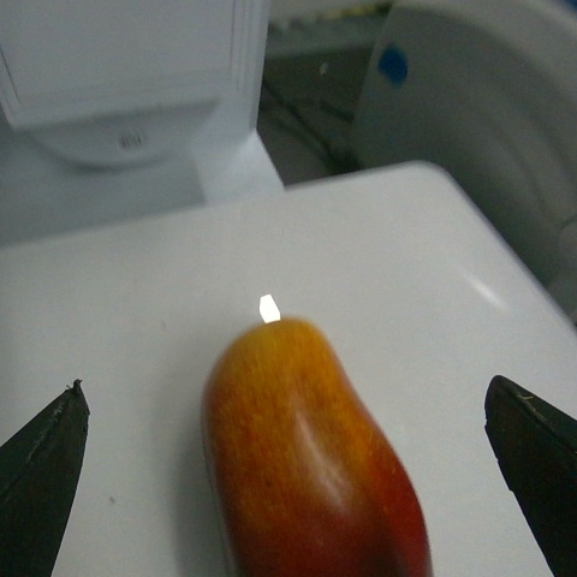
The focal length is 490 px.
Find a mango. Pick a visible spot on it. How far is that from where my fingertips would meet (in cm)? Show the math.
Where the fingertips would meet: pixel (283, 408), depth ~ 10.0 cm
Mango: pixel (314, 470), depth ~ 13.5 cm
Ahead = object depth - fingertip depth = 13.5 - 10.0 = 3.5 cm
Right of the fingertips ~ 1.2 cm
Down from the fingertips ~ 2.6 cm
Straight-line distance = sqrt(ahead**2 + right**2 + down**2) = sqrt(3.5**2 + 1.2**2 + 2.6**2) = 4.5 cm
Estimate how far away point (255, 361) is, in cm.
15.6
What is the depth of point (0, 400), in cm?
19.9
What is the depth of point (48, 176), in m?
0.29
